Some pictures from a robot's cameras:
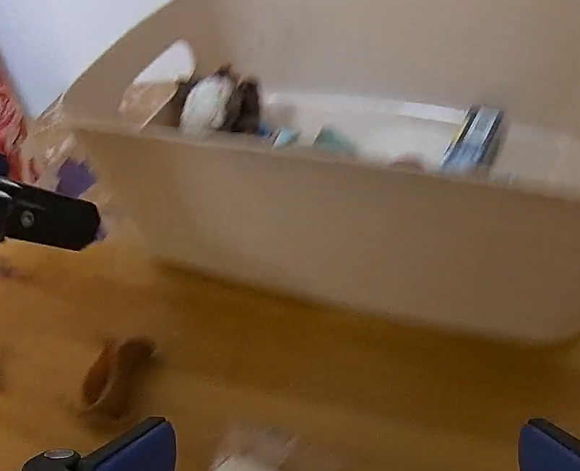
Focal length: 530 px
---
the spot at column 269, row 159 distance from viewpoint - 19.6 cm
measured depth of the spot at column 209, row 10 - 34.9 cm
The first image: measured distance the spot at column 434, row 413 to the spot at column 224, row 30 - 29.5 cm
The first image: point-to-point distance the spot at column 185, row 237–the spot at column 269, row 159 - 8.7 cm
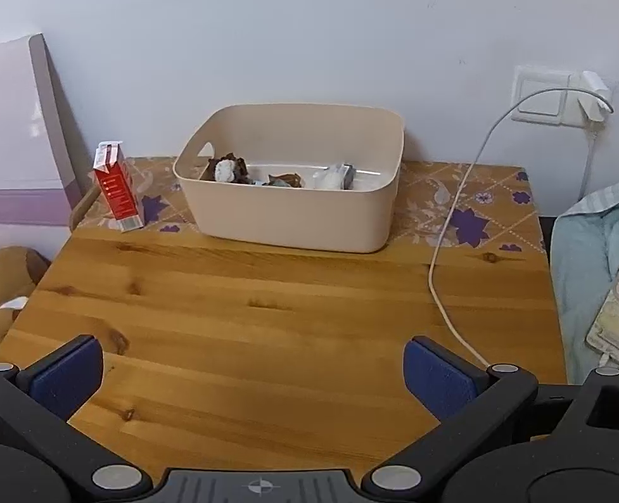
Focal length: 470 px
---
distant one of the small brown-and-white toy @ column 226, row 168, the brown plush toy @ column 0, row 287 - the brown plush toy
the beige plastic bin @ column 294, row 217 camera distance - 54.9 cm
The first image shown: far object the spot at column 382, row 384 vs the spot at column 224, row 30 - the spot at column 224, row 30
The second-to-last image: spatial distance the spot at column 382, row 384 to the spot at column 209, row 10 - 27.5 cm
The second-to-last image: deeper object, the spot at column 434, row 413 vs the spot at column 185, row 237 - the spot at column 185, row 237
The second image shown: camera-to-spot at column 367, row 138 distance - 64.7 cm
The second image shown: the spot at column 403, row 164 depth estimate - 71.1 cm
